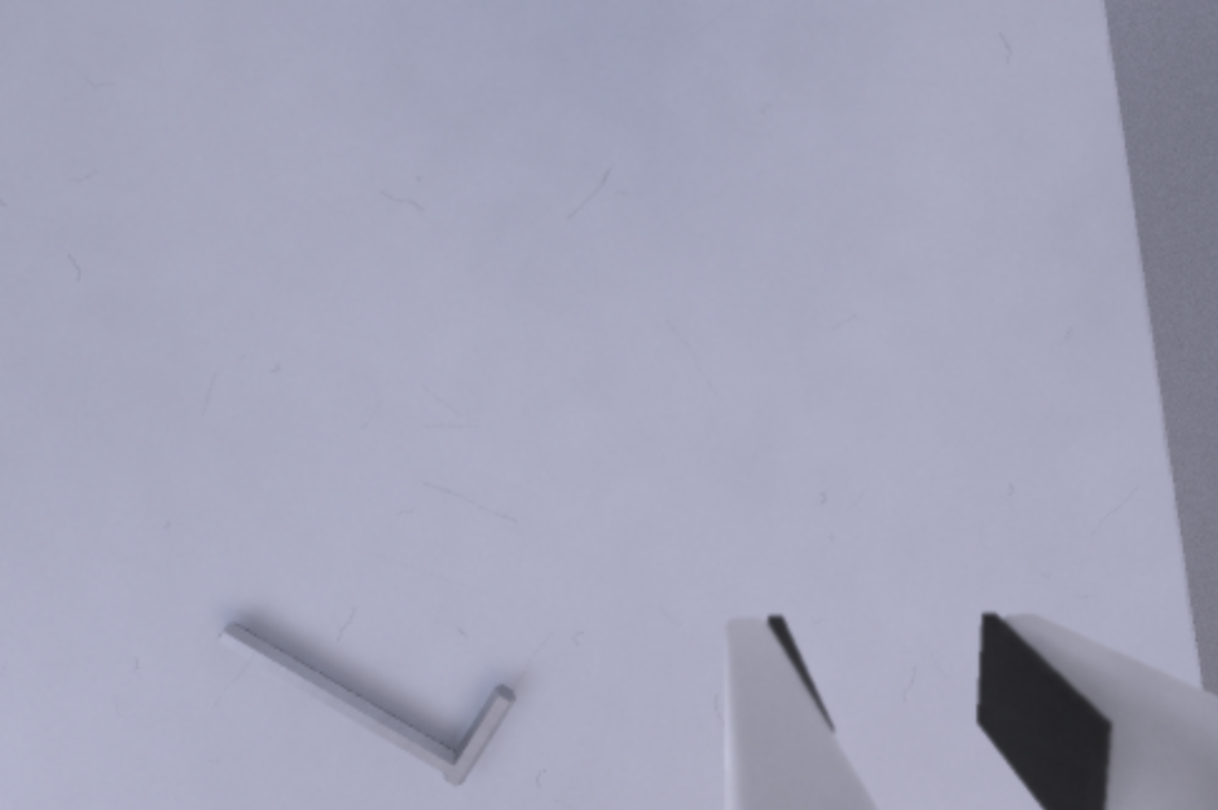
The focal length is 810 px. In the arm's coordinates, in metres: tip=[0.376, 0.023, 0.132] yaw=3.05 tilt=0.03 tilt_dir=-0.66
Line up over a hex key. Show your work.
Hex key: at (371, 713)
Spot straight below the gripper: (791, 520)
Error right in the image ≈ -0.096 m
Error up in the image ≈ -0.043 m
Image right, in the arm's axes = (cos(yaw), sin(yaw)) = (cos(3.05), sin(3.05)) = (-0.996, 0.091)
Image up, in the arm's axes = (-sin(yaw), cos(yaw)) = (-0.091, -0.996)
Move = error right * image right + error up * image up = -0.096 * (-0.996, 0.091) + (-0.043) * (-0.091, -0.996) = (0.100, 0.034) m
Goal = tip + move = (0.376, 0.023) + (0.100, 0.034) = (0.476, 0.057) m
Distance to move = sqrt(0.100^2 + 0.034^2) = 0.106 m
Lined up before moving (within 0.02 m)? 0.106 >= 0.02, so no
